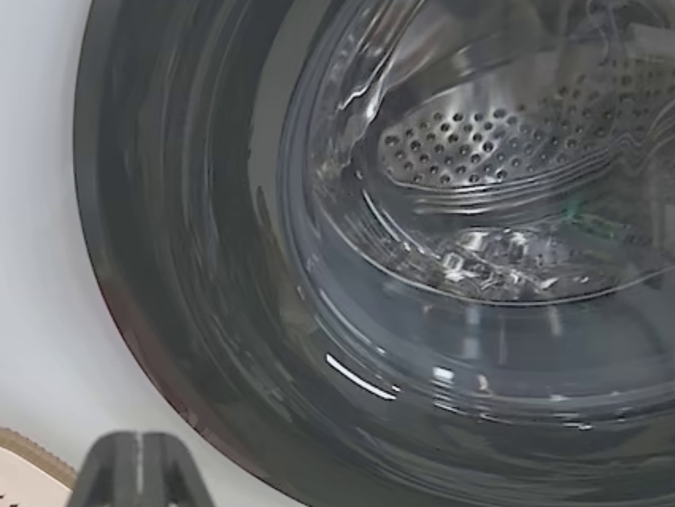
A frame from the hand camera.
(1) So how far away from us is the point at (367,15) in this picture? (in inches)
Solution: 15.8 in
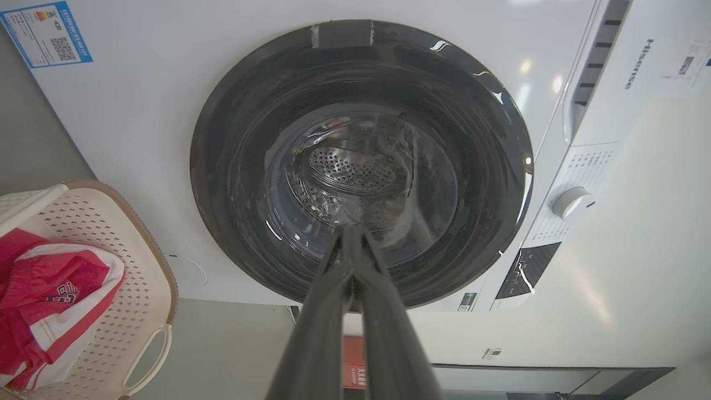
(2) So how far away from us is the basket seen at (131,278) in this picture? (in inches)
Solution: 17.8 in
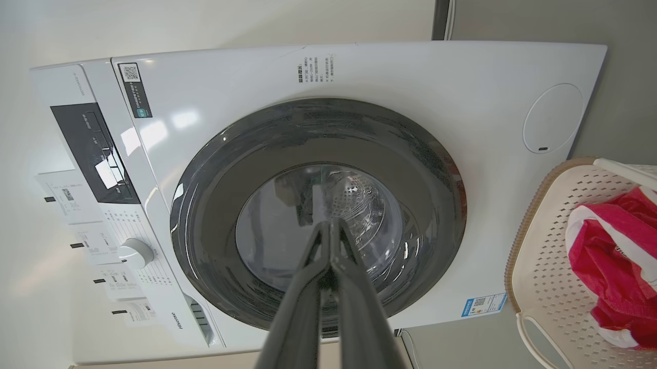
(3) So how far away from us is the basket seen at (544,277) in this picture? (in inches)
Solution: 16.4 in
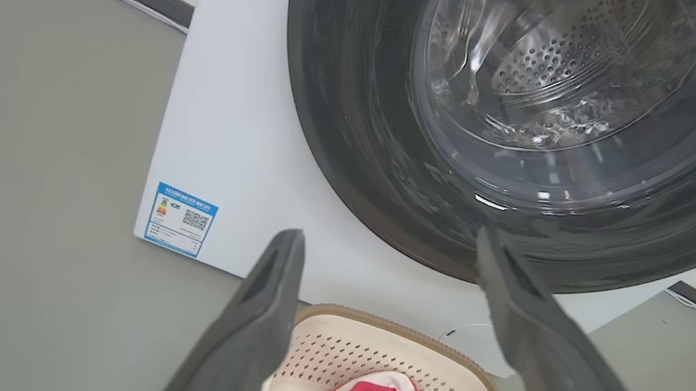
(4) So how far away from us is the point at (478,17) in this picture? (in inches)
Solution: 14.4 in
